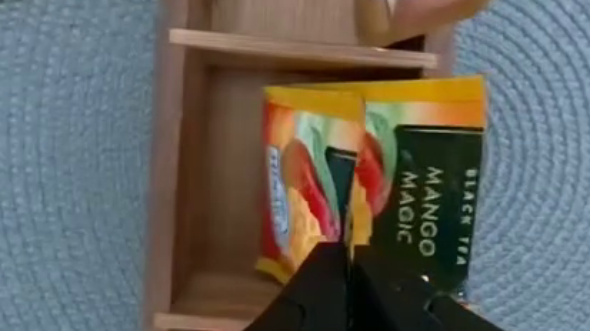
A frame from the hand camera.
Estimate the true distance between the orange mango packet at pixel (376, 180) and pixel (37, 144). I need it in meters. I get 0.125 meters.
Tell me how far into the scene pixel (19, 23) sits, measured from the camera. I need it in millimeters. 168 millimeters.
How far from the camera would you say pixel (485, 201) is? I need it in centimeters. Somewhere near 17.6 centimeters.
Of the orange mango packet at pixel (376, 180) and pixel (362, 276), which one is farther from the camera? The more distant is the orange mango packet at pixel (376, 180).
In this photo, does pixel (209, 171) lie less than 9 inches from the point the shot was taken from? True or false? True.
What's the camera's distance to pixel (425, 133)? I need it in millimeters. It's roughly 117 millimeters from the lens.
